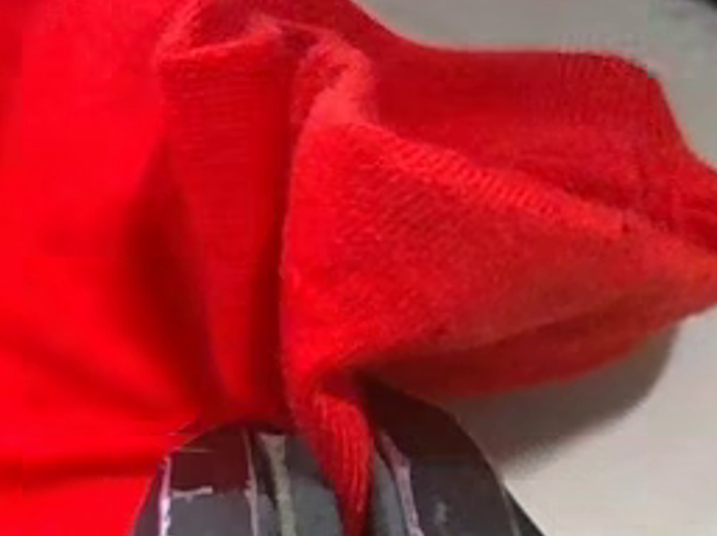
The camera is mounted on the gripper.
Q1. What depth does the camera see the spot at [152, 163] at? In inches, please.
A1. 3.7 inches

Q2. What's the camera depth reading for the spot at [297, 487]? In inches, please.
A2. 2.9 inches

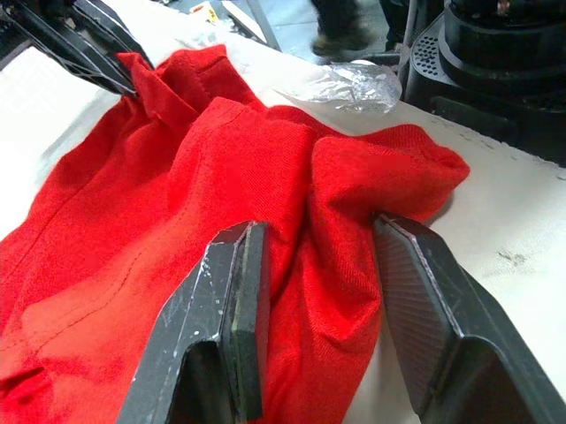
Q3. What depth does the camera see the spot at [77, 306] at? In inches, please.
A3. 4.8 inches

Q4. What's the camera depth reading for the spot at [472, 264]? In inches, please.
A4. 3.7 inches

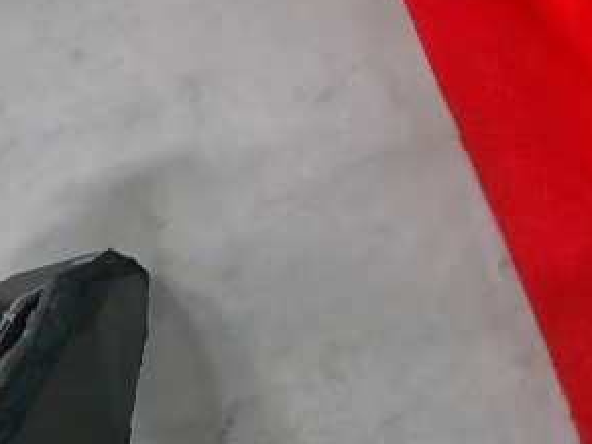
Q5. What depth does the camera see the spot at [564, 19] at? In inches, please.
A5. 4.4 inches

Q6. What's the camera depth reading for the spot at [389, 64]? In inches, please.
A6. 4.6 inches

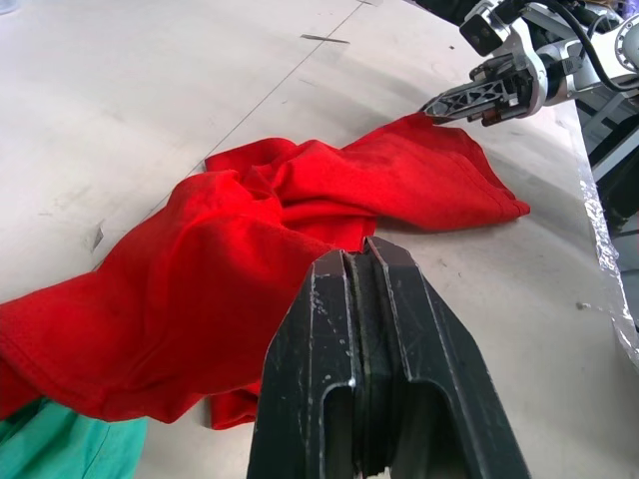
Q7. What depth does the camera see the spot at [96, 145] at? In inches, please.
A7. 11.6 inches

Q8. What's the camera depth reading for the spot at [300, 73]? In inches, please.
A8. 17.6 inches

